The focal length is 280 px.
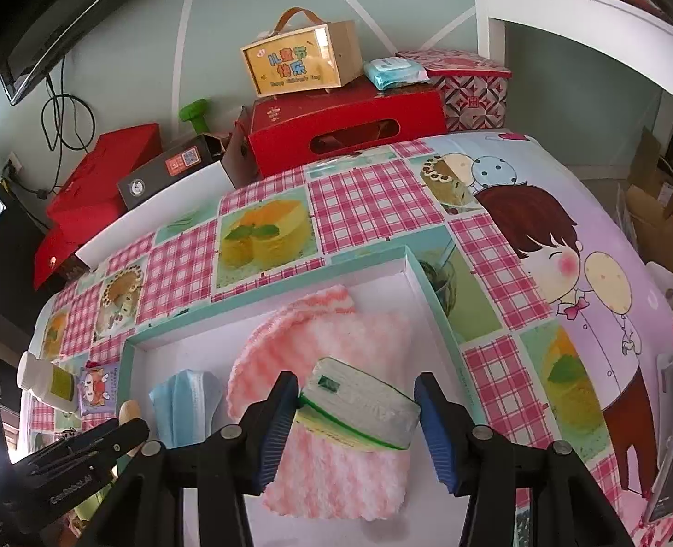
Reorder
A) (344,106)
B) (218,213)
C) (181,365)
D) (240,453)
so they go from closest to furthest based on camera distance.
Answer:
1. (240,453)
2. (181,365)
3. (218,213)
4. (344,106)

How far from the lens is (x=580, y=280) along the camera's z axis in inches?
7.15

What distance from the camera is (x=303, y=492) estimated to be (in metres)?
0.144

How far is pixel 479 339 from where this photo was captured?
187mm

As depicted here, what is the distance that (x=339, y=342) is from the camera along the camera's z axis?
167 mm

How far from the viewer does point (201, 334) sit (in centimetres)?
24.5

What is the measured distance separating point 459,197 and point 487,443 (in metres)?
0.267

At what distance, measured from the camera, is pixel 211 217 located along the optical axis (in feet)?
1.165

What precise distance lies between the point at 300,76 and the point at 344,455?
0.578 m

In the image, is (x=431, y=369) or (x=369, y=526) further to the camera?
(x=431, y=369)

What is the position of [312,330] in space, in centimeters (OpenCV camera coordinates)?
(-1.6, 3.6, 17.6)

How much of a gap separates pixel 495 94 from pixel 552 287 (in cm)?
49.1

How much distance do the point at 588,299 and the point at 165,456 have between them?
0.948 ft

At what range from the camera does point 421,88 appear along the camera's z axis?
40.9 centimetres

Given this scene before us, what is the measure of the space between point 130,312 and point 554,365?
0.456m

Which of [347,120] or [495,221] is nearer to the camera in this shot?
[495,221]

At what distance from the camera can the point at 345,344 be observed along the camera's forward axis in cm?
16.5

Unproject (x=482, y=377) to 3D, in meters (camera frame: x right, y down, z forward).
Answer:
(0.102, 0.071, 0.169)

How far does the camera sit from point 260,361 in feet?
0.559

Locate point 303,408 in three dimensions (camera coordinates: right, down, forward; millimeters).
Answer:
(-13, 51, 99)

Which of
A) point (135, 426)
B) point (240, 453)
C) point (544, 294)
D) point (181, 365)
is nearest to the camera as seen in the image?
point (240, 453)

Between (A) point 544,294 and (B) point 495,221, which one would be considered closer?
(A) point 544,294

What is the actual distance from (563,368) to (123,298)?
50.2 centimetres
